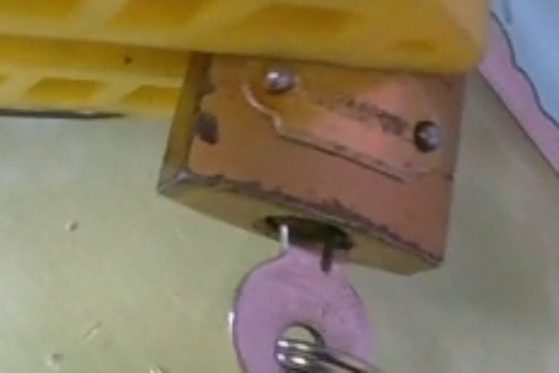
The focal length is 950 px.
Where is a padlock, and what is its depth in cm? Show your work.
Pixel: (318, 156)
Edges: (166, 151), (450, 177)
Apparent size = sqrt((450 - 166)^2 + (177 - 151)^2) = 285 px
Physical size: about 3.0 cm
Distance = focal length * physical size / apparent size = 950 * 3.0 / 285 = 10.0 cm
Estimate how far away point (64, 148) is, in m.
0.14
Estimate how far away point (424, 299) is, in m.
0.14
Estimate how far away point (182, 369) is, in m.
0.13
